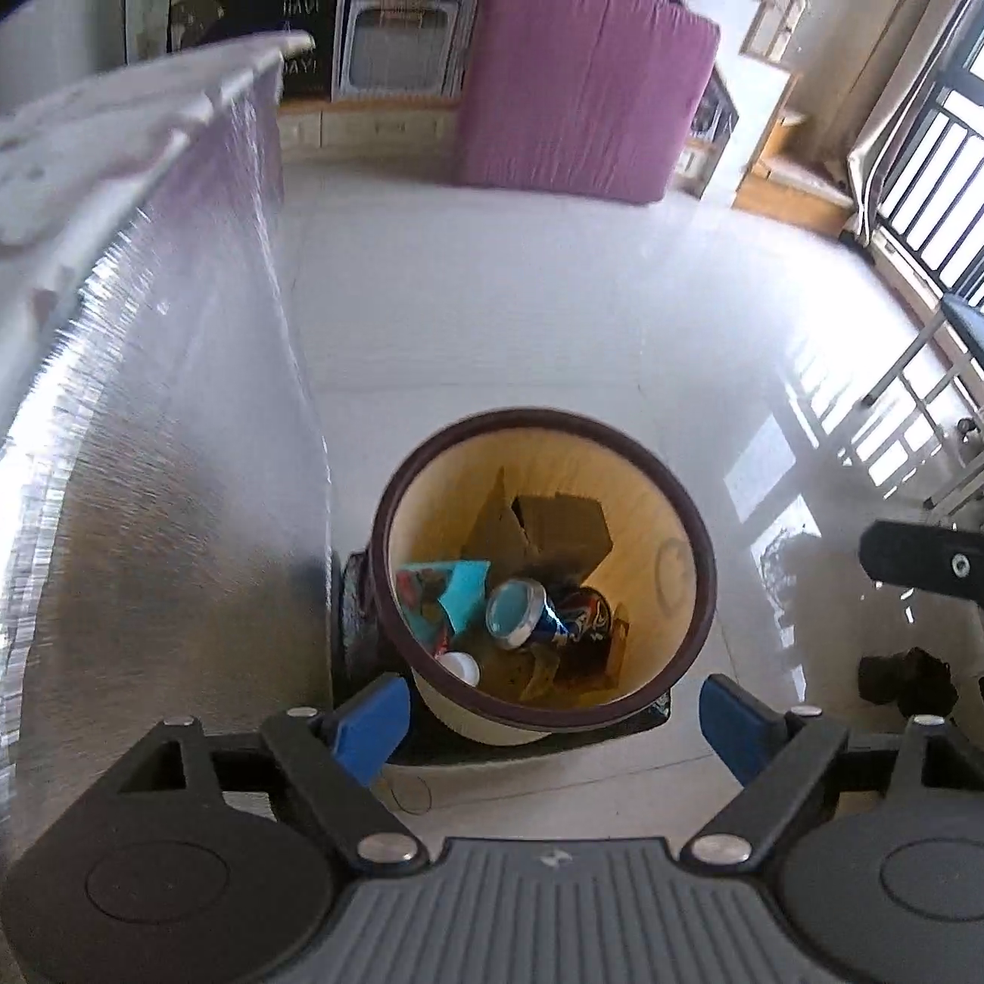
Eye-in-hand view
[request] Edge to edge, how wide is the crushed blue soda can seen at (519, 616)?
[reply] 53 mm
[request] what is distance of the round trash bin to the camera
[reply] 463 mm
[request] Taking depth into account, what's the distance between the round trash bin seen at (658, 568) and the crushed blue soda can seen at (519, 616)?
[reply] 123 mm
